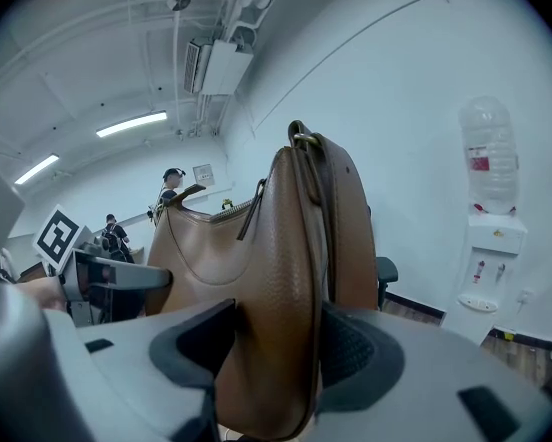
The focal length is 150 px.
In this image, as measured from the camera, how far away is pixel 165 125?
8.053 ft

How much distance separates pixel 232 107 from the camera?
100.61 inches

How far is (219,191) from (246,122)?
1.930 metres

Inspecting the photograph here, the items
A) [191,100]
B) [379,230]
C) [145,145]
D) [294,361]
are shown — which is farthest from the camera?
[145,145]

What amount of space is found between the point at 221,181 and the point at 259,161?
176.9cm

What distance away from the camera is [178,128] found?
8.717 ft

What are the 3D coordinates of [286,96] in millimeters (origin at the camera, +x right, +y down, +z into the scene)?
(119, -1397, 1434)

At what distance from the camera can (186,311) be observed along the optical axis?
0.201ft

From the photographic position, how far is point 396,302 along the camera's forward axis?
978 mm

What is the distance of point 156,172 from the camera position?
2.924 m

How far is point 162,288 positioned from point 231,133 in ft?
11.560

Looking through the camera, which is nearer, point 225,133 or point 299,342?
point 299,342

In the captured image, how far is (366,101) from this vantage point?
0.821 meters

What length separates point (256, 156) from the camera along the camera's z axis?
7.829 feet

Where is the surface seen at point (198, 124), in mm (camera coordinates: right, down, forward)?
(-1742, -2216, 2906)

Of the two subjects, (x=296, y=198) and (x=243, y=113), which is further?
(x=243, y=113)

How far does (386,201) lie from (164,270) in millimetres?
1232

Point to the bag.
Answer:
(263, 275)
